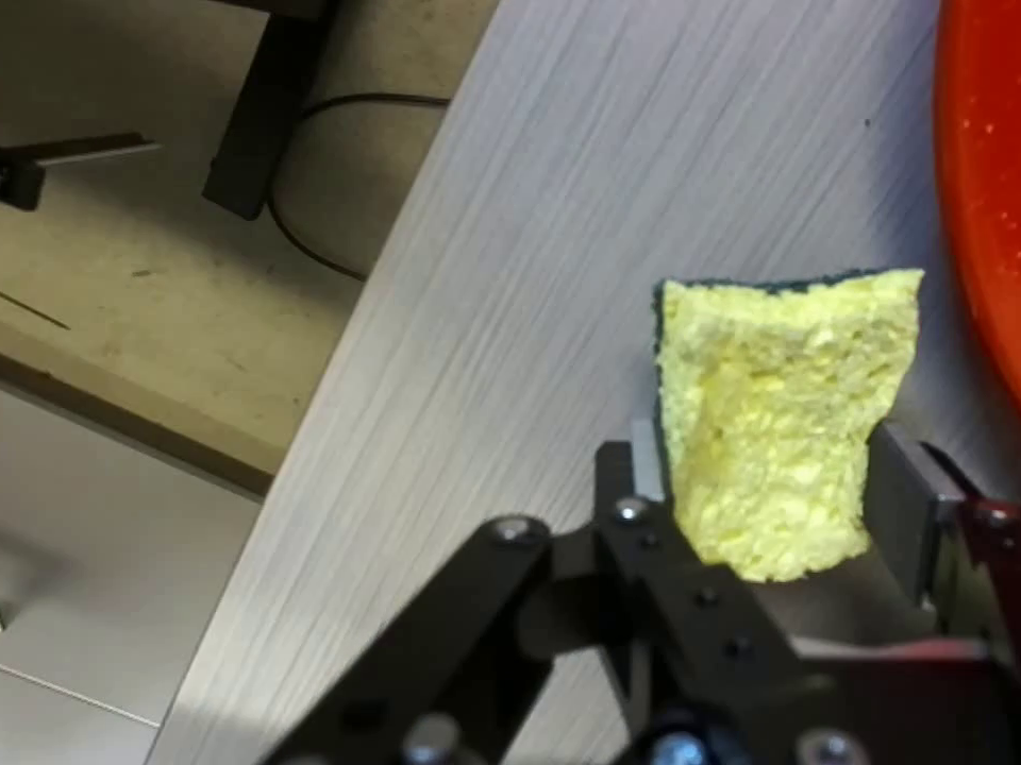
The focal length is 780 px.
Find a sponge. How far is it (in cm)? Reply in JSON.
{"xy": [798, 393], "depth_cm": 15.7}
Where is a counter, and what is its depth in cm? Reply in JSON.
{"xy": [531, 318], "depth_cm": 18.0}
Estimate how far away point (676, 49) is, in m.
0.160
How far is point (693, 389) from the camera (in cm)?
15.3
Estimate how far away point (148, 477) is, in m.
1.066
